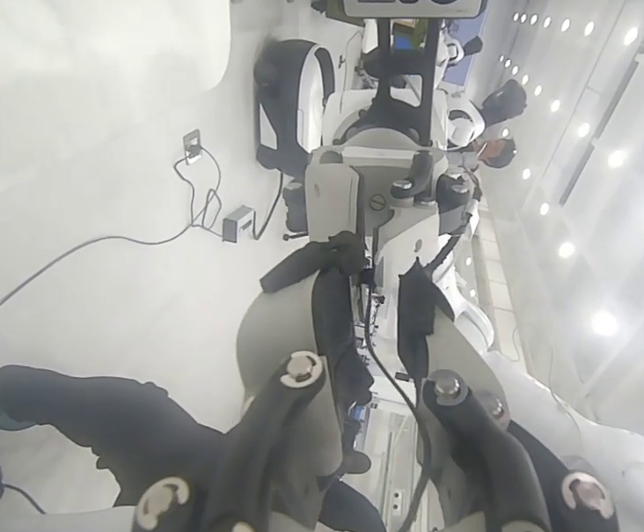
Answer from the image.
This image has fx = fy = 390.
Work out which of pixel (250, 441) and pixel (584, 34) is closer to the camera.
pixel (250, 441)
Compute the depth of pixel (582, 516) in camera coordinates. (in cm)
5.9
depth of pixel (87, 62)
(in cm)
29.5
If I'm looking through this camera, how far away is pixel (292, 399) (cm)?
8.7
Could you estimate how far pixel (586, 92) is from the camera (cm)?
542.2
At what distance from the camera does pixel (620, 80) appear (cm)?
502.1
